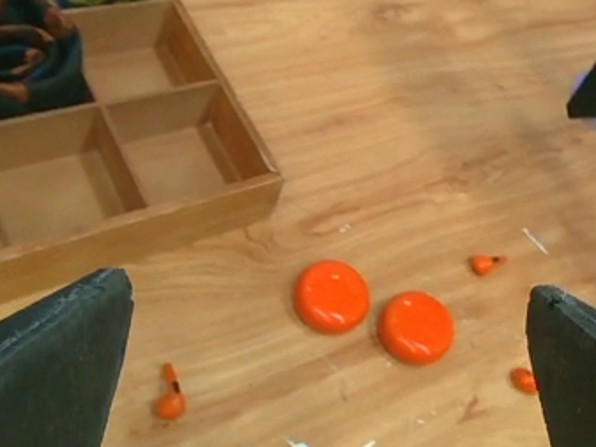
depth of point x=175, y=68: 52.6 cm
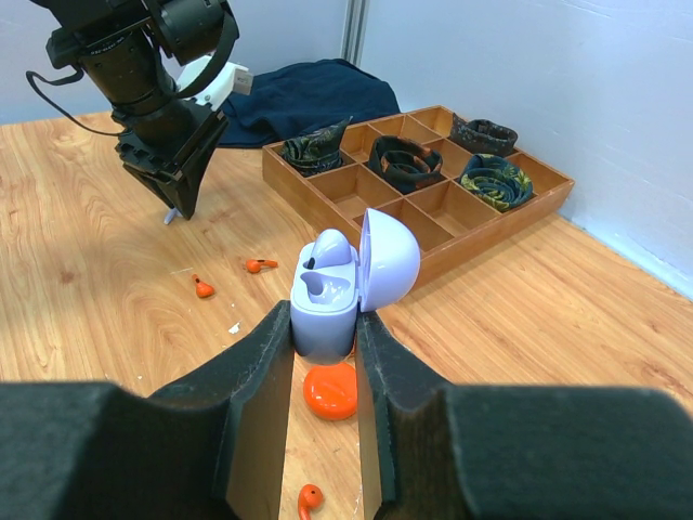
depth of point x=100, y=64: 31.9 cm
